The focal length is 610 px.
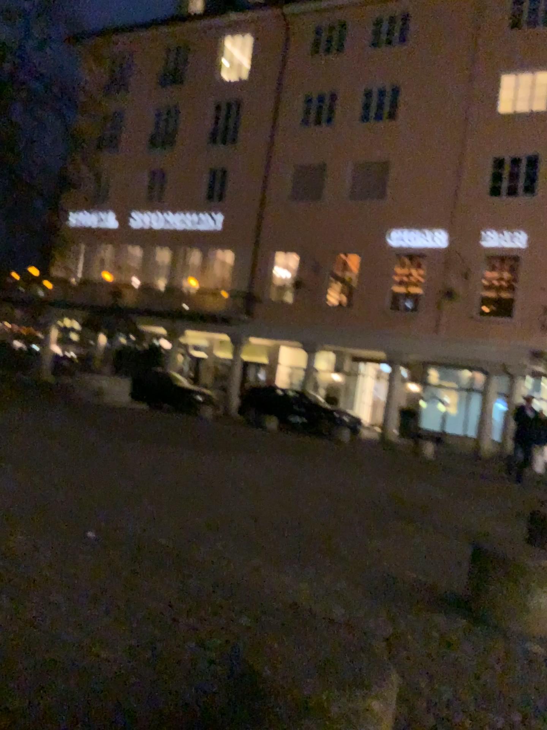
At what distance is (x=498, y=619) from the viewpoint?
3.32 m

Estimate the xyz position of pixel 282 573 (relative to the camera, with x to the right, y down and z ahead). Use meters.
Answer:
(0.06, 1.25, 3.53)

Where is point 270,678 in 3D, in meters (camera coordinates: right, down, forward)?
(0.00, 0.85, 1.62)

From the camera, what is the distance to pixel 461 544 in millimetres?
4918

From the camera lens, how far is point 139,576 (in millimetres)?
3145

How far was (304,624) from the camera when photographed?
193 cm

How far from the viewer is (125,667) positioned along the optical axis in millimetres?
2246

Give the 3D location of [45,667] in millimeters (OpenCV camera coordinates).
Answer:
(-809, 1106, 2176)

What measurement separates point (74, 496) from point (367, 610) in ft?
7.83

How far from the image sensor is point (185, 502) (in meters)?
4.89

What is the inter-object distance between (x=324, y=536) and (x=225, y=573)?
1325mm

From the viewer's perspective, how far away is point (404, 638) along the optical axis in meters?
2.91

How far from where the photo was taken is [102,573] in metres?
3.10

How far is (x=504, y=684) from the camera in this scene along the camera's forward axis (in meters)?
2.58
